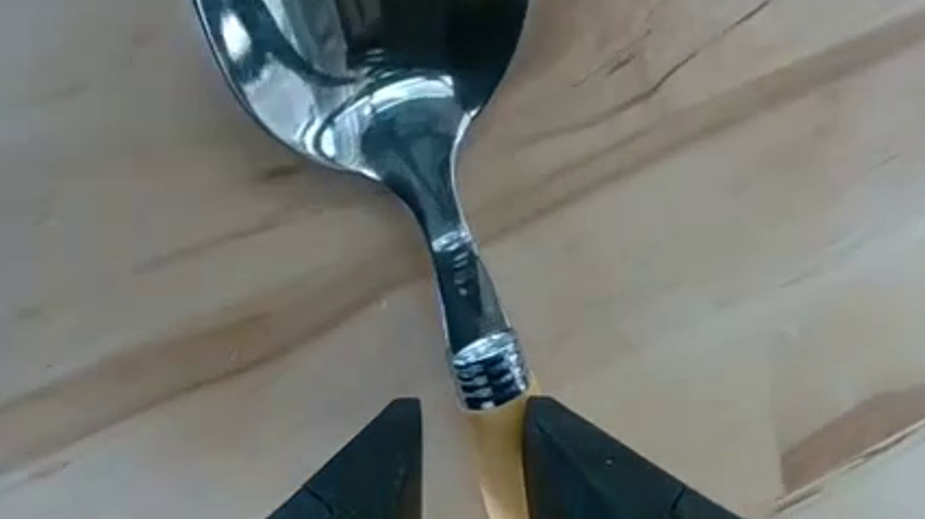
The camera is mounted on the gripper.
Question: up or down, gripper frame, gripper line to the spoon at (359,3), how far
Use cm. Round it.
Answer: 6 centimeters up

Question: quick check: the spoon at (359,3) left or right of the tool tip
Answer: left

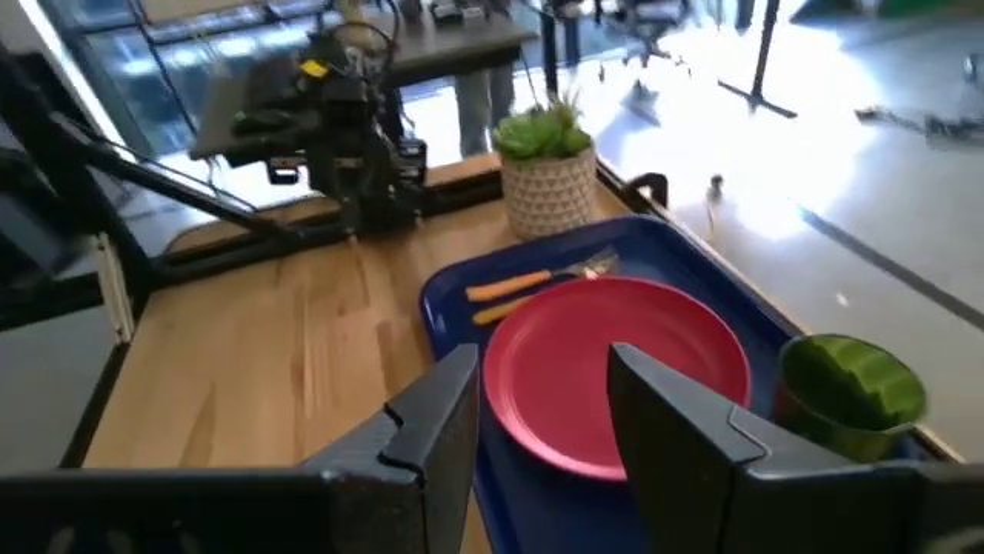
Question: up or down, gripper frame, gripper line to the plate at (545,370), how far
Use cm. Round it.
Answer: 22 centimeters down

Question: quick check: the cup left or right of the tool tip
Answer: right

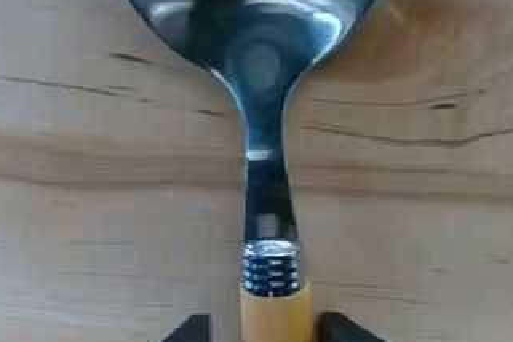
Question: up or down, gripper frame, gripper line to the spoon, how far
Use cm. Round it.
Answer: 6 centimeters up

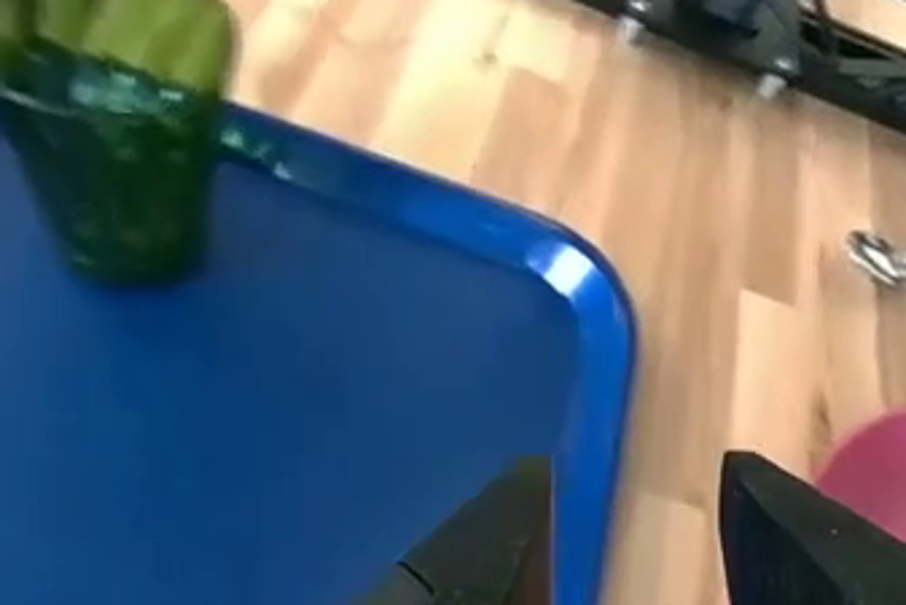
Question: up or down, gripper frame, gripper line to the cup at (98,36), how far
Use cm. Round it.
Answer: 5 centimeters up

